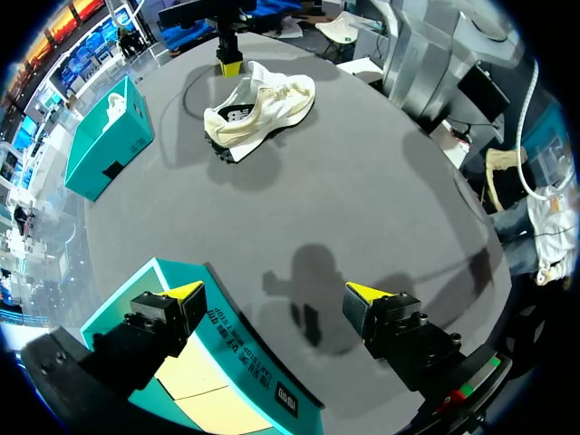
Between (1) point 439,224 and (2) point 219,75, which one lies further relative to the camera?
(2) point 219,75

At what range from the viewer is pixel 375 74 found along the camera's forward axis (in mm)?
777

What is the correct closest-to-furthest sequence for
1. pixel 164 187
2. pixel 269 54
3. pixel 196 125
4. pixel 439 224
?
pixel 439 224 → pixel 164 187 → pixel 196 125 → pixel 269 54

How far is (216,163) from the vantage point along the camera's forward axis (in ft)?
1.248

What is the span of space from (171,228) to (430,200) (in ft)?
1.801

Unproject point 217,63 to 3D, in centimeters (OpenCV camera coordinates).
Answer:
(-24.6, -57.5, 52.3)

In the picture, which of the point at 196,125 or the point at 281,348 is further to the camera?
the point at 196,125

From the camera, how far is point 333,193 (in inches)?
13.53

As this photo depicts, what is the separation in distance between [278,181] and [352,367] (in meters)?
0.379

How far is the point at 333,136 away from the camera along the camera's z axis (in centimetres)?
38.1

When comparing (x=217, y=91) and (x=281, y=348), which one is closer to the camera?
(x=281, y=348)

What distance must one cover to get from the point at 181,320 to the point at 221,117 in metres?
0.315

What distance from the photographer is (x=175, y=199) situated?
364 millimetres

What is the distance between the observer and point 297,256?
31.6 centimetres

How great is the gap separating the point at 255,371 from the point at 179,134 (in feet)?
1.750

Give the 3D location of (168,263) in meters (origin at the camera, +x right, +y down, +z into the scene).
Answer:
(-0.146, 0.060, 0.208)

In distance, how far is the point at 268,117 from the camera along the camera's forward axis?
0.335 m

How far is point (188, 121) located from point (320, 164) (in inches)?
14.65

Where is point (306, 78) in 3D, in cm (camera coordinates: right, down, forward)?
(5.6, -32.6, 36.7)

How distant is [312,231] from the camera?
0.326 meters

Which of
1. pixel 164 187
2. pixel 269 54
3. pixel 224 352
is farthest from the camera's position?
pixel 269 54

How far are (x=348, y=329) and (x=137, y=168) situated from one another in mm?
621

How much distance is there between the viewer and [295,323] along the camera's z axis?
28.3cm
